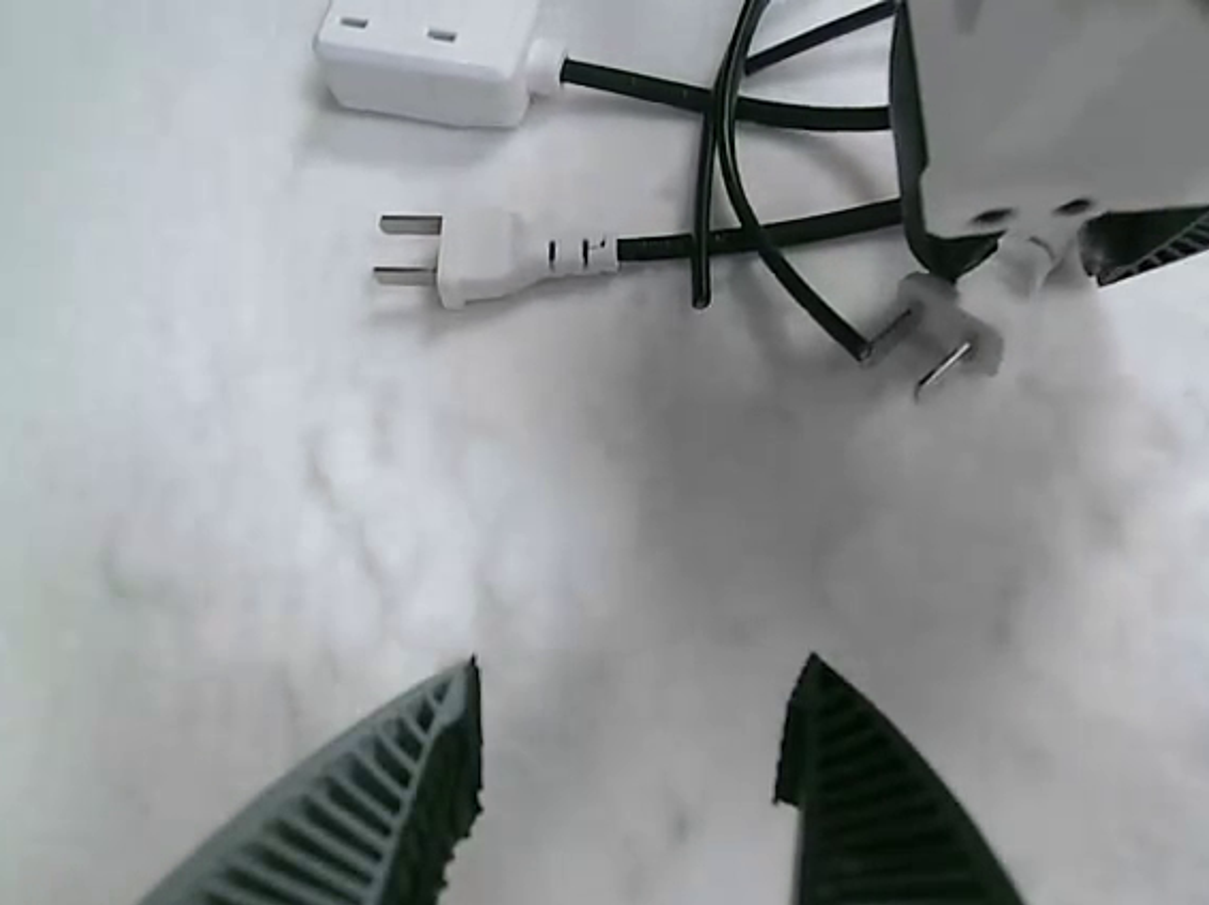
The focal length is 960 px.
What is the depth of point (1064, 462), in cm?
17.5
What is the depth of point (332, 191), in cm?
23.2
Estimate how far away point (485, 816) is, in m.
0.18
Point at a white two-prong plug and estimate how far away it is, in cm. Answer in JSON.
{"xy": [475, 257], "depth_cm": 20.6}
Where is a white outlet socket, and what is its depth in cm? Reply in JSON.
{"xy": [428, 52], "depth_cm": 21.3}
